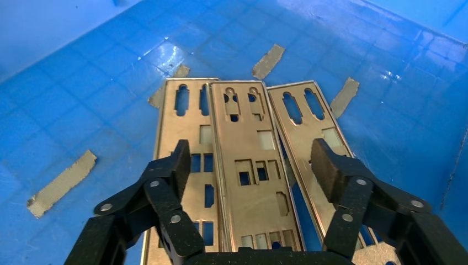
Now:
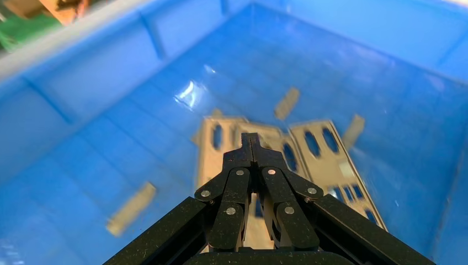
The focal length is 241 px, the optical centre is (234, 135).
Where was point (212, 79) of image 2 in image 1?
[180, 34]
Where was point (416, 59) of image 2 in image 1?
[418, 19]
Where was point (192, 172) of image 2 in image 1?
[148, 138]
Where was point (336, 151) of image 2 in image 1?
[322, 117]
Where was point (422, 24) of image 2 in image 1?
out of view
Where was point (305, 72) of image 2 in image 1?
[291, 29]
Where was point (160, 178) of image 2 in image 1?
[106, 146]
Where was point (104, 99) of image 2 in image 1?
[41, 51]
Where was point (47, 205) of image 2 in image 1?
out of view
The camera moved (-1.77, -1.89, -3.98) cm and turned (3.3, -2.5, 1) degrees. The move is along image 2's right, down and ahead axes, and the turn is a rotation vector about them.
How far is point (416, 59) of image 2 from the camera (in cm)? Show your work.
Match in image 1: (418, 19)
Lens distortion: small
Without the rotation = (418, 19) rotated by (-3.3, 2.5, -1) degrees = (428, 29)
Parallax in y = 29 - 59 = -30 px
Pixels from centre = 29 - 135 = -106 px
Depth = (focal length × move down - pixels from centre × move ahead) / parallax = (241 × (-1.89) - (-106) × (-3.98)) / (-30) = (-455.49 - 421.88) / (-30) = -877.37 / (-30) = 29.2 cm
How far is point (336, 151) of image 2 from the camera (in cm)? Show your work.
Match in image 1: (322, 117)
Lens distortion: small
Without the rotation = (322, 117) rotated by (-3.3, 2.5, -1) degrees = (334, 129)
Parallax in y = 129 - 151 = -22 px
Pixels from centre = 129 - 135 = -6 px
Depth = (focal length × move down - pixels from centre × move ahead) / parallax = (241 × (-1.89) - (-6) × (-3.98)) / (-22) = (-455.49 - 23.88) / (-22) = -479.37 / (-22) = 21.8 cm
